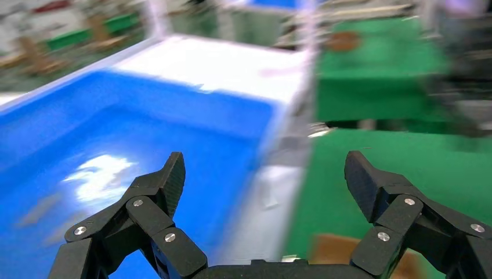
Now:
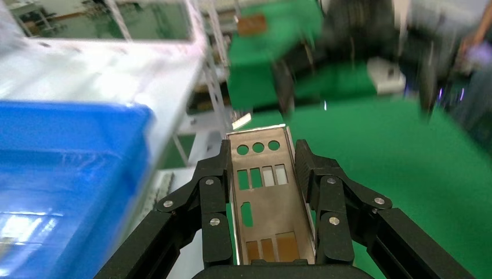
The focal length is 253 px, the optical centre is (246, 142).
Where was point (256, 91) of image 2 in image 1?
[334, 105]
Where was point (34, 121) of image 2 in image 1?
[190, 96]
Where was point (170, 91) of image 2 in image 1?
[282, 92]
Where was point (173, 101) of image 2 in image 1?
[284, 100]
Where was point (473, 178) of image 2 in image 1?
out of view
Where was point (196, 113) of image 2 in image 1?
hidden
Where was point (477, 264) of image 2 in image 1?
out of view
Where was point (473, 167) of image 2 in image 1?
out of view
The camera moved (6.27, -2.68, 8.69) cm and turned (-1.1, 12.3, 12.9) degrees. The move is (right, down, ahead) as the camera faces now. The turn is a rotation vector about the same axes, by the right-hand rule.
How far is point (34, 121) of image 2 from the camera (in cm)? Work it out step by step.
In image 1: (190, 96)
Lens distortion: small
Without the rotation = (190, 96) rotated by (1.1, -12.3, -12.9) degrees = (119, 108)
Disparity in x = 119 - 34 = 85 px
Pixels from centre = 119 - 246 = -127 px
Depth = (focal length × move right - pixels from centre × move ahead) / disparity = (253 × 6.27 - (-127) × 8.69) / 85 = (1586.31 - (-1103.63)) / 85 = 2689.94 / 85 = 31.6 cm
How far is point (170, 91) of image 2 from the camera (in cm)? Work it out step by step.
In image 1: (282, 92)
Lens distortion: small
Without the rotation = (282, 92) rotated by (1.1, -12.3, -12.9) degrees = (215, 86)
Disparity in x = 215 - 170 = 45 px
Pixels from centre = 215 - 246 = -31 px
Depth = (focal length × move right - pixels from centre × move ahead) / disparity = (253 × 6.27 - (-31) × 8.69) / 45 = (1586.31 - (-269.39)) / 45 = 1855.7 / 45 = 41.2 cm
